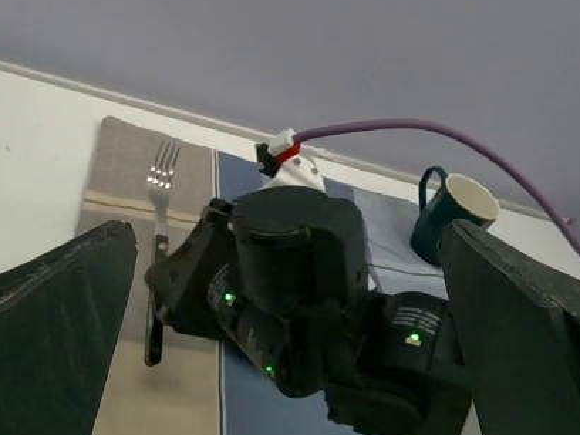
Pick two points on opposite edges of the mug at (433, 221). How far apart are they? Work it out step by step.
Physical size ≈ 12.1 cm
Endpoints: (411, 244), (475, 180)
Apparent size = √((475 - 411)² + (244 - 180)²) = 91 px
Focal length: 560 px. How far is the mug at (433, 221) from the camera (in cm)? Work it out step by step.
Distance = focal length · physical size / apparent size = 560 · 12.1 / 91 = 74.5 cm
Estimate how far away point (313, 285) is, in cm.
30.6
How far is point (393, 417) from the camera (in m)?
0.292
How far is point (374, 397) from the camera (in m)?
0.292
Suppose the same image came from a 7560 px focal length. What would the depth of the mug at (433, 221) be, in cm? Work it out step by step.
Distance = focal length · physical size / apparent size = 7560 · 12.1 / 91 = 1005.2 cm
